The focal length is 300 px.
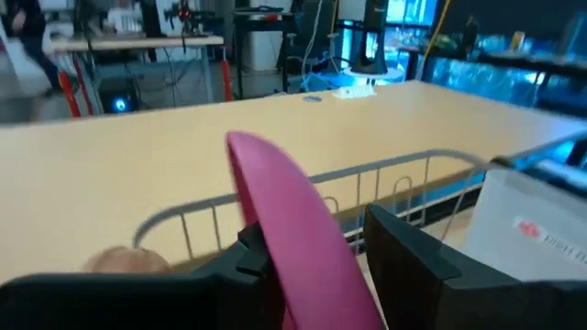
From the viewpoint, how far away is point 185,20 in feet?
8.574

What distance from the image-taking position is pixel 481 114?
989 mm

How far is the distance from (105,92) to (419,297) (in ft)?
7.987

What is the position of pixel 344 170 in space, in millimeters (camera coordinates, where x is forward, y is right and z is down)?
(379, 61, 3)

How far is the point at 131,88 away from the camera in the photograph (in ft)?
6.953

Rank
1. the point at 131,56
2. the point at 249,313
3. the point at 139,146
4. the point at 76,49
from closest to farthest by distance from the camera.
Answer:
the point at 249,313 < the point at 139,146 < the point at 76,49 < the point at 131,56

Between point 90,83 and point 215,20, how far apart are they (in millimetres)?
1271

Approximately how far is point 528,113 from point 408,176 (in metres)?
0.732

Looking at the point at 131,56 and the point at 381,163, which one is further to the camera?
the point at 131,56

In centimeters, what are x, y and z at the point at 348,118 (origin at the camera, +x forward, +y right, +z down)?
(95.0, 16.8, -15.7)

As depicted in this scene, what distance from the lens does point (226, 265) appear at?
6.3 cm

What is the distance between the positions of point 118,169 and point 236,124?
13.95 inches

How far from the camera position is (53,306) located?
0.036 meters

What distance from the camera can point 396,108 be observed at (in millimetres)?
1047

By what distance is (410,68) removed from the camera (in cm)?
249.6

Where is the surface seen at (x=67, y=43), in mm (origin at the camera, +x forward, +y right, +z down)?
(2044, -1594, -866)

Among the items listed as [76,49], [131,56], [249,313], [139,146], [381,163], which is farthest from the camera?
[131,56]

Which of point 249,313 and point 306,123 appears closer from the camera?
point 249,313

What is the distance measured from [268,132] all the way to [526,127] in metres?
0.763

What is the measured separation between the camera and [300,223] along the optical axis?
3.03 inches

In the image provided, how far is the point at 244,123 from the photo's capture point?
0.902 m

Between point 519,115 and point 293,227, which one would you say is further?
point 519,115

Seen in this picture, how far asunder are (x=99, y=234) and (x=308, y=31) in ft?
12.102
